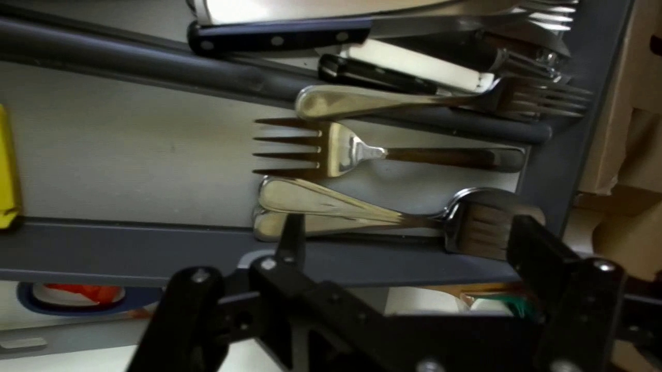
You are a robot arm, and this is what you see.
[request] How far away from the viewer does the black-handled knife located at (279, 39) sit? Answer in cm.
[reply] Roughly 21.8 centimeters
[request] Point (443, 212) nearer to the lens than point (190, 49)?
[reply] No
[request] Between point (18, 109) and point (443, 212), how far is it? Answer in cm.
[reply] Roughly 27.3 centimeters
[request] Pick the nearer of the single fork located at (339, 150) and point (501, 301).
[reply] The single fork located at (339, 150)
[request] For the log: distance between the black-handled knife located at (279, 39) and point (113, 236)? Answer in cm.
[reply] Roughly 14.9 centimeters
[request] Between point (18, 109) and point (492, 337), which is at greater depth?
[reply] Point (18, 109)
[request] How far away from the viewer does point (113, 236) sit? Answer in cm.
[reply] Roughly 22.0 centimeters
